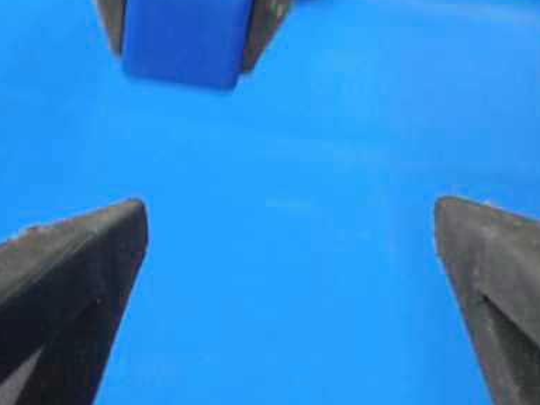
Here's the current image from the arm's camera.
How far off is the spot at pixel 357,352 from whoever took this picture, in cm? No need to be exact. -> 47 centimetres.
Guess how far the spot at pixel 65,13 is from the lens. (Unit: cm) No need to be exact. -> 65 centimetres.
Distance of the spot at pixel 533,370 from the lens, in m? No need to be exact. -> 0.12 metres.
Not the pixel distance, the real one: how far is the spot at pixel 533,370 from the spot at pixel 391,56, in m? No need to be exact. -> 0.57 metres.
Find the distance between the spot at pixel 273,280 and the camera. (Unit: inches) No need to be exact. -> 20 inches.
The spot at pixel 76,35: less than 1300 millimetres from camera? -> Yes.
